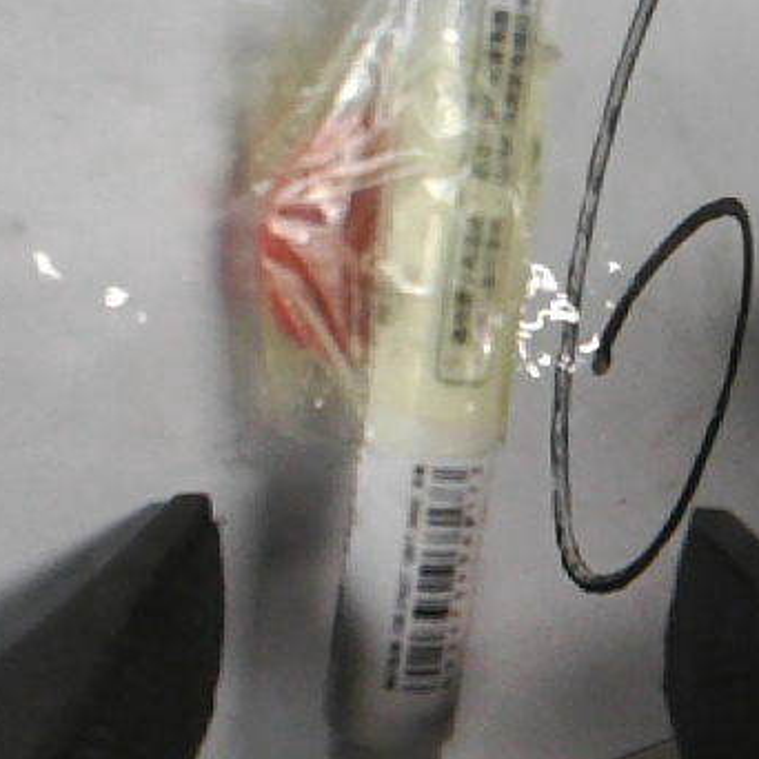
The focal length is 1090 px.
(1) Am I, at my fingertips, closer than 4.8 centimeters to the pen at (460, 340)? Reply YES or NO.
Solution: YES
